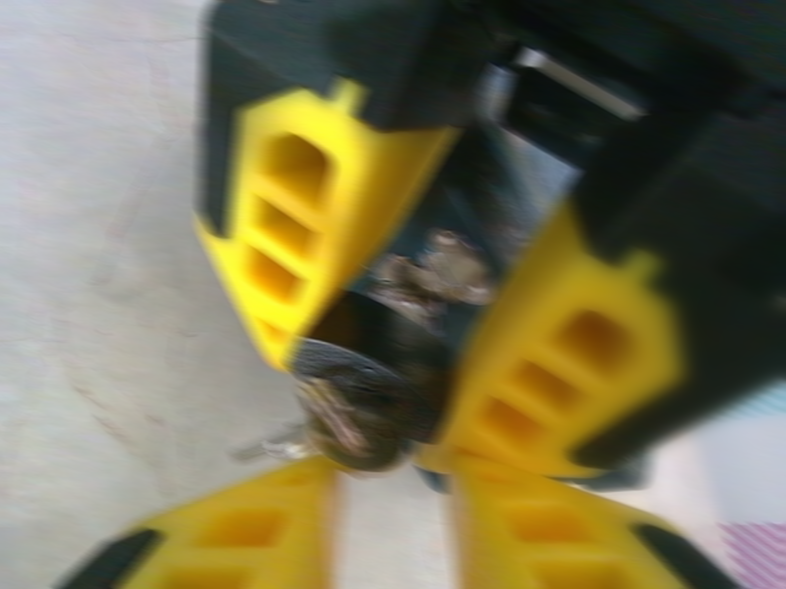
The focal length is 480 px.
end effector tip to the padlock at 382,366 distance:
28 millimeters.
